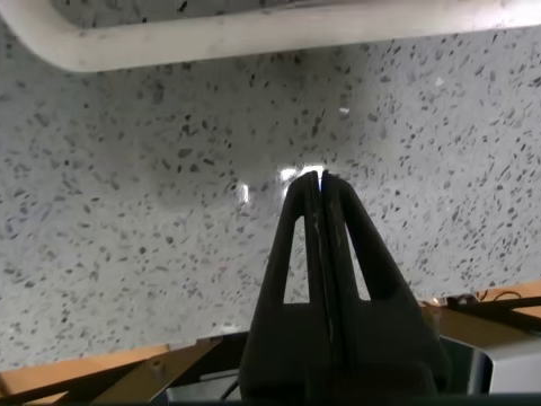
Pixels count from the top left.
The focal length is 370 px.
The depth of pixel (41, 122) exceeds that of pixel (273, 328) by 52 mm.
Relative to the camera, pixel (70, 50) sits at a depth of 87 mm.
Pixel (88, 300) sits 161 mm from the camera.
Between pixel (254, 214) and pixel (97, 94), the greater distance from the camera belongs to pixel (254, 214).
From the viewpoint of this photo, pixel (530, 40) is 130 mm away.
